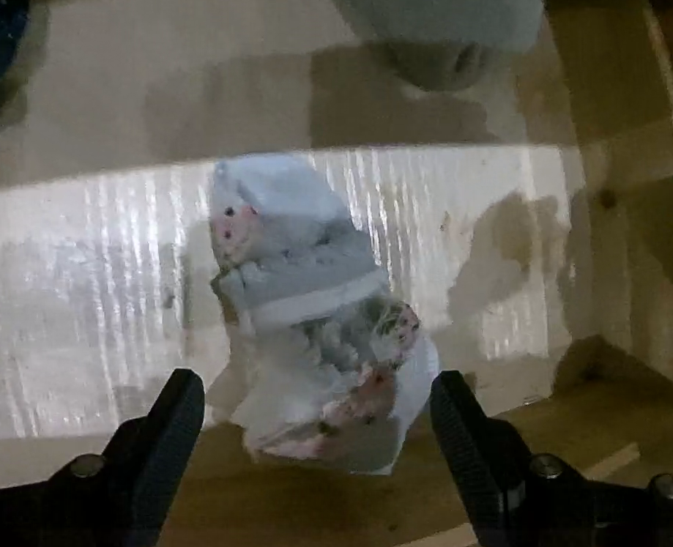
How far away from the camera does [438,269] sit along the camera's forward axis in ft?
0.601

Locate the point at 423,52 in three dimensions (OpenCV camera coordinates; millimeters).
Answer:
(39, -95, 176)

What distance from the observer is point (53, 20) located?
0.137 metres

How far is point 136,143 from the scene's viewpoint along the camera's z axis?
5.94 inches

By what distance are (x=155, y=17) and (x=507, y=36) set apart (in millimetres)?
157

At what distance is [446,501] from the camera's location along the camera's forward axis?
5.37 inches

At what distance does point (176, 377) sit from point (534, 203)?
0.561 feet

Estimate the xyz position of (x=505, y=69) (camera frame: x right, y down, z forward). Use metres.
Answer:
(0.083, -0.098, 0.192)

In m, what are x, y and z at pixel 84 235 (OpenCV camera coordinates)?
(-0.092, -0.013, 0.147)

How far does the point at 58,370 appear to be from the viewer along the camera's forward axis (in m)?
0.145

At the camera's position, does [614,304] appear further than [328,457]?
Yes

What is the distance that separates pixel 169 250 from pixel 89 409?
0.231 feet

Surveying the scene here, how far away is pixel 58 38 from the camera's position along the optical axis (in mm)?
139

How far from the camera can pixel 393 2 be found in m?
0.171

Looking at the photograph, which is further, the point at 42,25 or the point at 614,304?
the point at 614,304

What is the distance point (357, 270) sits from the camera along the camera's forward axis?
6.46 inches

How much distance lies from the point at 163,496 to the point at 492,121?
19.2cm

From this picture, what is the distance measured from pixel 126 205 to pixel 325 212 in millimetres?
75

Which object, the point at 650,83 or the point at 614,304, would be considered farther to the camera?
the point at 614,304

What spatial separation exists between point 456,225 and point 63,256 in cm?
15.7

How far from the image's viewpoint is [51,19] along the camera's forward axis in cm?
13.7
